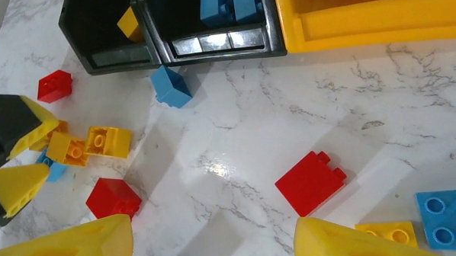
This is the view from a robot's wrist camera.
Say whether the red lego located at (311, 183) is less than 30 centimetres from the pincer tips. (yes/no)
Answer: yes
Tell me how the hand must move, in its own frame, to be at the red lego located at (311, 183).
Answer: right 6.9 centimetres, down 6.0 centimetres, forward 10.4 centimetres
